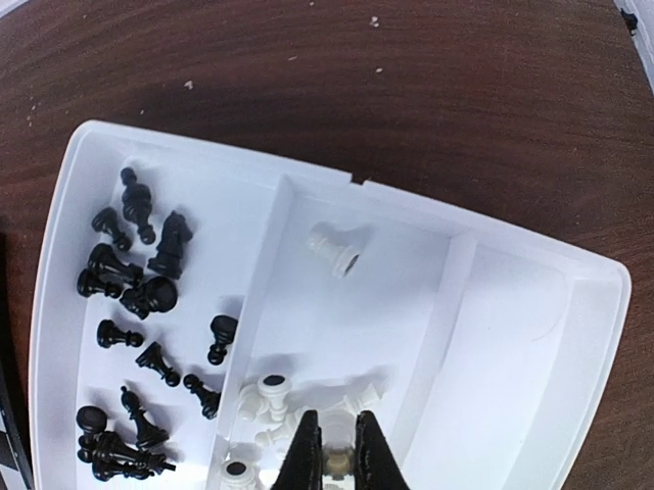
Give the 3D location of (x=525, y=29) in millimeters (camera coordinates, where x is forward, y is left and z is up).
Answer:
(173, -127, 140)

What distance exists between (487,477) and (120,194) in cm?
25.6

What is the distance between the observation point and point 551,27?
17.3 cm

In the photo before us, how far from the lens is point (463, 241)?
0.151 metres

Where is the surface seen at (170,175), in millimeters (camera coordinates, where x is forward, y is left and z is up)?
(163, 83, 35)

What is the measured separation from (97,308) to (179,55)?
154 millimetres

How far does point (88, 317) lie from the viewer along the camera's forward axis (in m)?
0.159

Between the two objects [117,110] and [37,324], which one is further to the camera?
[117,110]

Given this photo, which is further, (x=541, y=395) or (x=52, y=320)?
(x=541, y=395)

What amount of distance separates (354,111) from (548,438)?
19.6cm

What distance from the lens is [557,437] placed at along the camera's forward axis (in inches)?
4.97

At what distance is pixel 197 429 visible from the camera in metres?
0.154

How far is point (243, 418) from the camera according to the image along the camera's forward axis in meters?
0.153

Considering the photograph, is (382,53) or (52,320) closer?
(52,320)

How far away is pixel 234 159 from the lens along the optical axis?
12.5 cm

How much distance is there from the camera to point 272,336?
0.519 ft

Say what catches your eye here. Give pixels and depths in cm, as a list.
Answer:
- tray [511,347]: 15.6 cm

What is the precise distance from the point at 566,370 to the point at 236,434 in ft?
0.564
